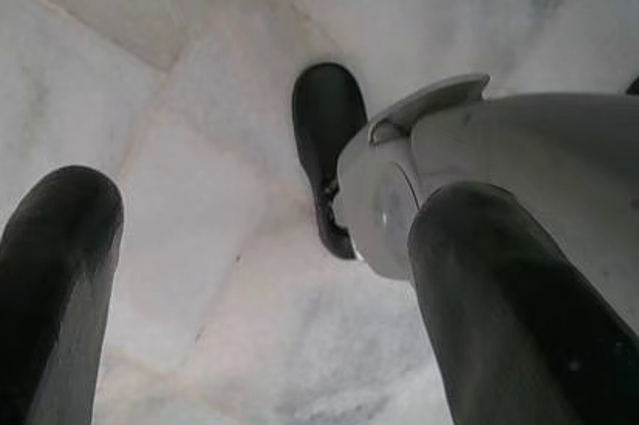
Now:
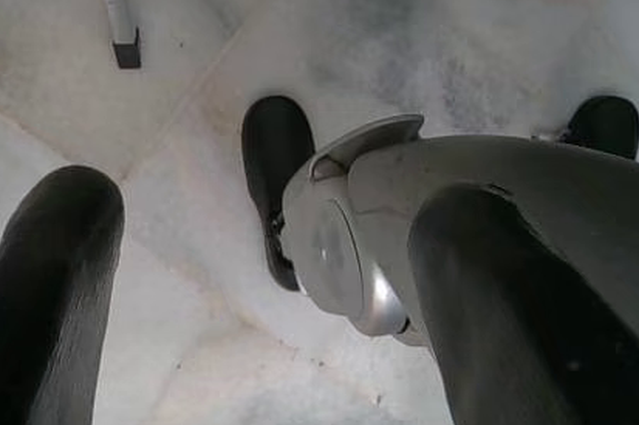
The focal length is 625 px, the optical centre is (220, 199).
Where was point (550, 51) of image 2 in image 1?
out of view
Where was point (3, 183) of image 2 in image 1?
[54, 72]
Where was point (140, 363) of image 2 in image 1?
[199, 255]
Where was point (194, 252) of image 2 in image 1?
[250, 136]
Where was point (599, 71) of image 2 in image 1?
out of view
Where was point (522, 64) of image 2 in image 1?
out of view
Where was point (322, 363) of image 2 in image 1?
hidden
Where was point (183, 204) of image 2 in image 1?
[237, 85]
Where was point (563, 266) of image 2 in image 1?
on the gripper
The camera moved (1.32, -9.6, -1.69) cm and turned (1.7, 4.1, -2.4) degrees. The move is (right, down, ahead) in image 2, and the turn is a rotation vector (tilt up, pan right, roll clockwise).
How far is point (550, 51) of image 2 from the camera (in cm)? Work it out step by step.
Same point in image 1: out of view, so can't triangulate
Depth by eye ≈ 59.2 cm
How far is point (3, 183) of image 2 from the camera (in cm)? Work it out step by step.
Same point in image 1: (54, 72)
Lens distortion: small
With the camera's turn undone = (54, 72) rotated by (-1.7, -4.1, 2.4) degrees = (11, 81)
Disparity in y = 81 - 183 = -102 px
Pixels from centre = 81 - 199 = -118 px
Depth = (focal length * move down - pixels from centre * move ahead) / disparity = (625 * (-9.6) - (-118) * (-1.69)) / (-102) = (-6000 - 199.42) / (-102) = -6199.42 / (-102) = 60.8 cm
